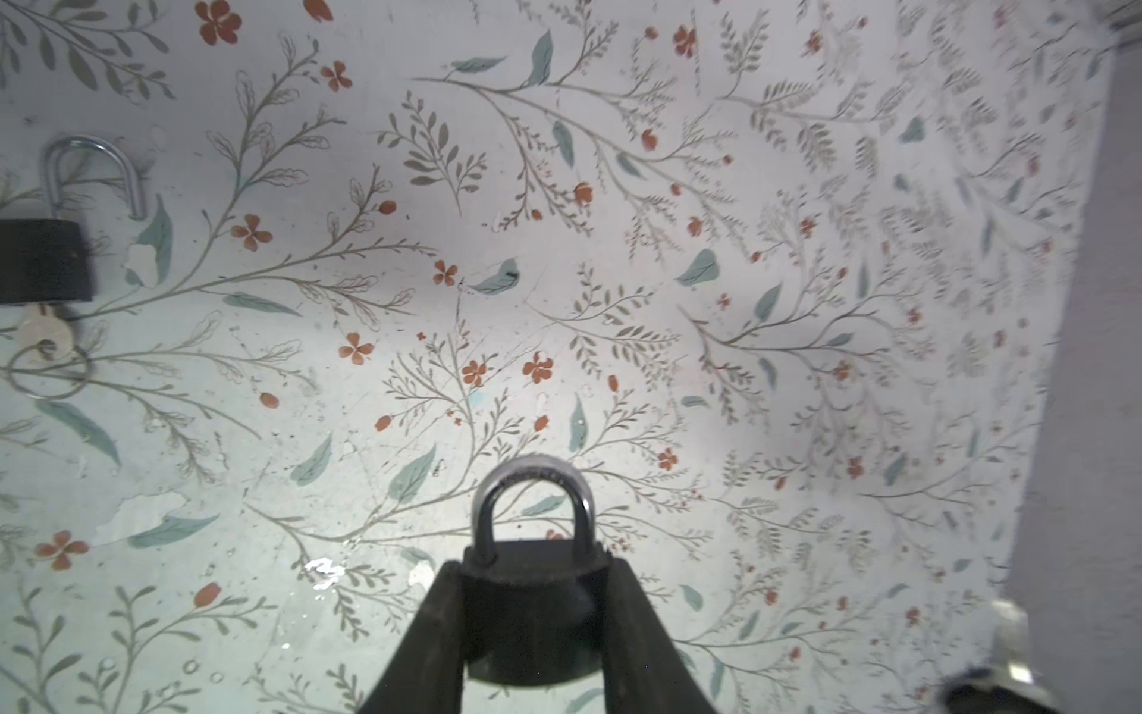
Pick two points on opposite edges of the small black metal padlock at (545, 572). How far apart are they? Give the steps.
Physical span ≈ 3.0 cm
Opposite edges: (462, 564), (606, 578)
Span in the image = √((606 − 462)² + (578 − 564)²) = 145 px
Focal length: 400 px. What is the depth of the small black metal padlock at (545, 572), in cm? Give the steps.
Depth = focal length × physical span ÷ span in the image = 400 × 3.0 ÷ 145 = 8.3 cm
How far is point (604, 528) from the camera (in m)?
0.243
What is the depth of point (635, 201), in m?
0.234
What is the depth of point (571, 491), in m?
0.087
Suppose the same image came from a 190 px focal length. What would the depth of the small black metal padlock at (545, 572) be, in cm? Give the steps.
Depth = focal length × physical span ÷ span in the image = 190 × 3.0 ÷ 145 = 3.9 cm
